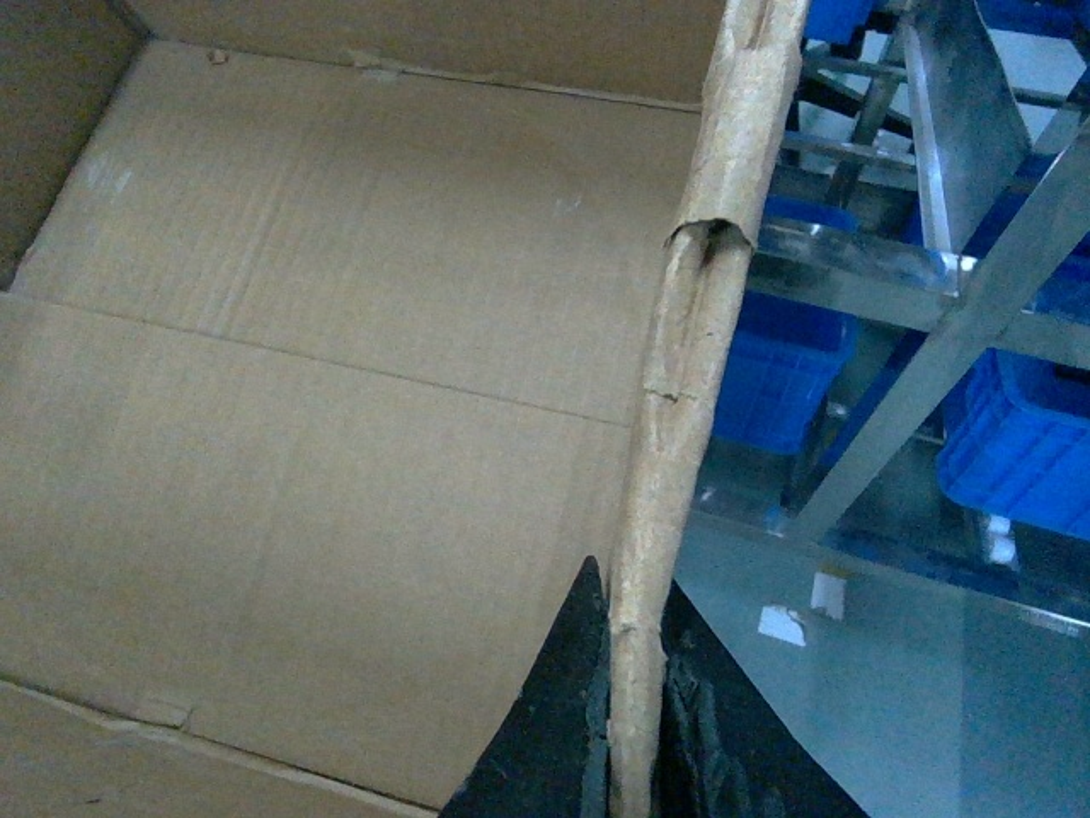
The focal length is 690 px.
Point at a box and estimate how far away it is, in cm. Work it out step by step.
Location: (341, 341)
Edge pixels: (239, 752), (377, 72)
Size in pixels = √((377 - 239)² + (752 - 72)²) = 694 px
Real size ≈ 29.6 cm
Depth = focal length · real size / size in pixels = 690 · 29.6 / 694 = 29.4 cm
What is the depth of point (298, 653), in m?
0.25
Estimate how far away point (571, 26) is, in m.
0.27
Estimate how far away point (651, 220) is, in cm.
28.6
